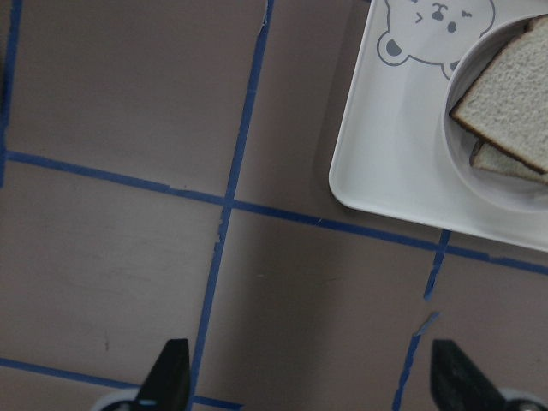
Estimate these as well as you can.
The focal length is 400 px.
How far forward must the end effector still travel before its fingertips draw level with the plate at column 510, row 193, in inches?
10.7 in.
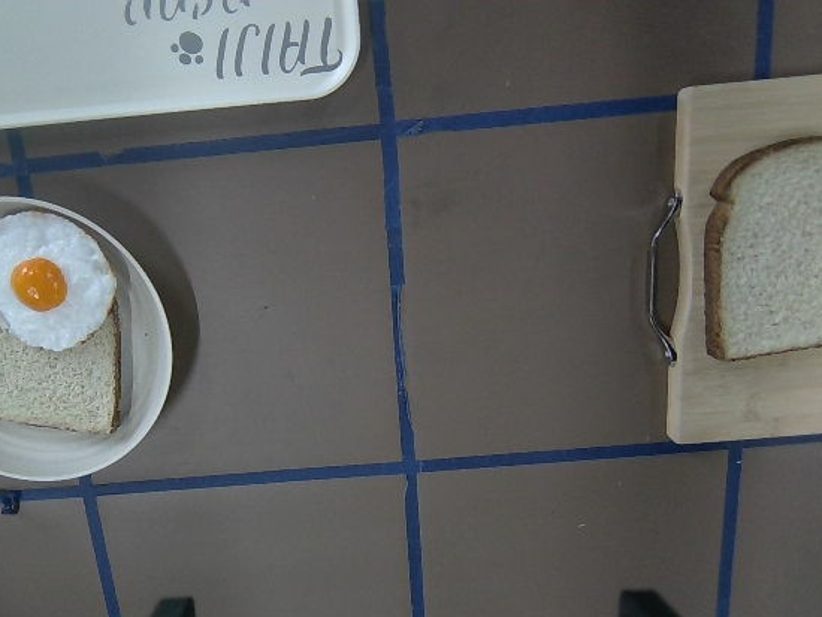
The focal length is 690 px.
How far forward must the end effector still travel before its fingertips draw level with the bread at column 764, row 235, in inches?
11.5 in.
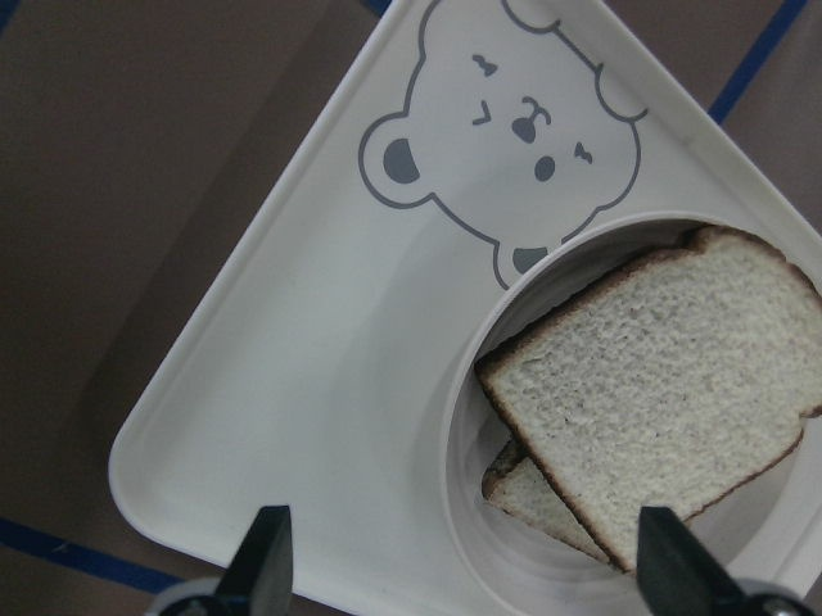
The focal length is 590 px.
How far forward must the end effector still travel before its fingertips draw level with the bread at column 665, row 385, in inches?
3.5 in.
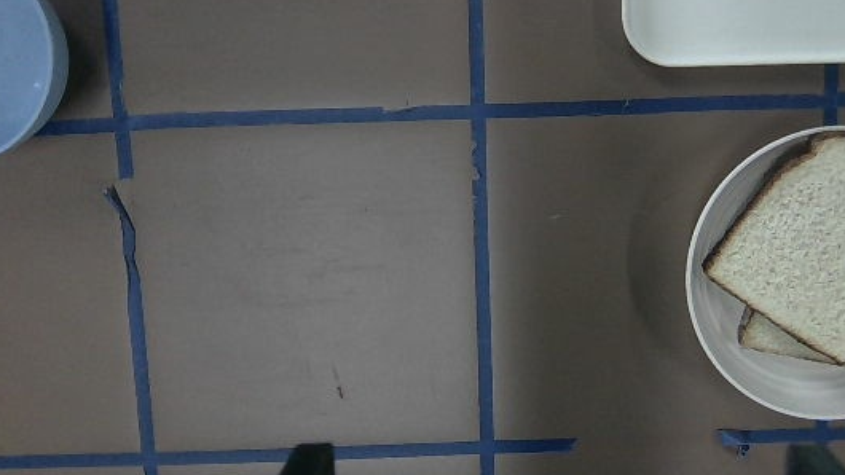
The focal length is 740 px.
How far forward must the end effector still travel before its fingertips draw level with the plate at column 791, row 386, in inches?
13.8 in.
